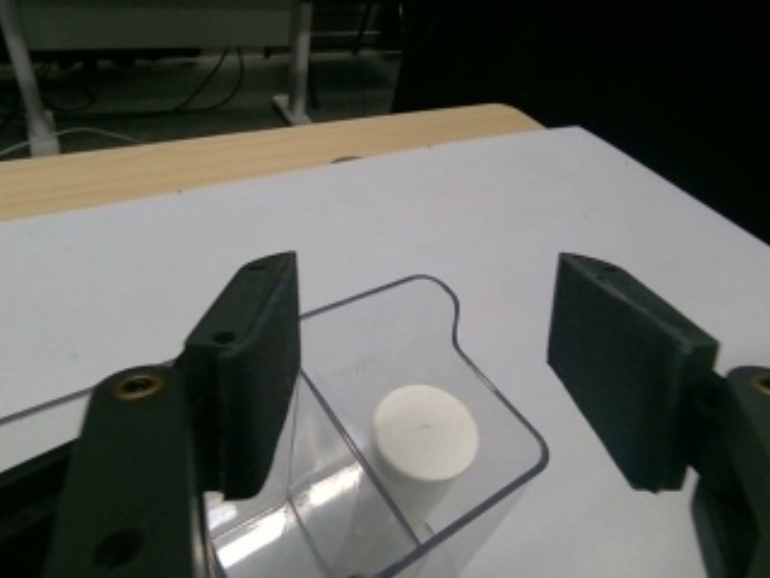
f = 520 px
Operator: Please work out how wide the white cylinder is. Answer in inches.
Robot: 1.0
